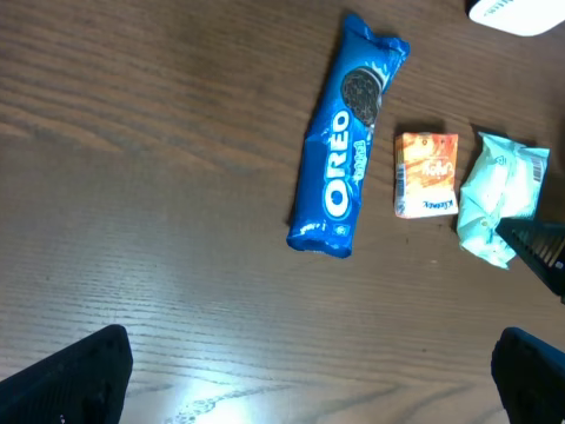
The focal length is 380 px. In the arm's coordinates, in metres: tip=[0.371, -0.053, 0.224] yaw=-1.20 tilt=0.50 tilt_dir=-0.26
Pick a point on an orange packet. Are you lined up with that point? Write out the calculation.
Orange packet: at (426, 151)
Where the gripper would land: (221, 237)
Offset right in the picture ≈ 0.170 m
Offset up in the picture ≈ 0.074 m
Picture right, in the arm's axes = (cos(yaw), sin(yaw)) = (cos(-1.20), sin(-1.20)) = (0.362, -0.932)
Picture up, in the arm's axes = (-sin(yaw), cos(yaw)) = (0.932, 0.362)
Move = offset right × picture right + offset up × picture up = 0.170 × (0.362, -0.932) + 0.074 × (0.932, 0.362) = (0.131, -0.132) m
Target = tip + move = (0.371, -0.053) + (0.131, -0.132) = (0.502, -0.185) m
Distance to move = √(0.131² + (-0.132)²) = 0.186 m
Lined up (within 0.02 m)? 0.186 ≥ 0.02, so no
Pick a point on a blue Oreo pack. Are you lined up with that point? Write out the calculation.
Blue Oreo pack: at (373, 54)
Where the gripper would land: (221, 237)
Offset right in the picture ≈ 0.118 m
Offset up in the picture ≈ 0.151 m
Picture right, in the arm's axes = (cos(yaw), sin(yaw)) = (cos(-1.20), sin(-1.20)) = (0.362, -0.932)
Picture up, in the arm's axes = (-sin(yaw), cos(yaw)) = (0.932, 0.362)
Move = offset right × picture right + offset up × picture up = 0.118 × (0.362, -0.932) + 0.151 × (0.932, 0.362) = (0.183, -0.055) m
Target = tip + move = (0.371, -0.053) + (0.183, -0.055) = (0.554, -0.108) m
Distance to move = √(0.183² + (-0.055)²) = 0.191 m
Lined up (within 0.02 m)? 0.191 ≥ 0.02, so no
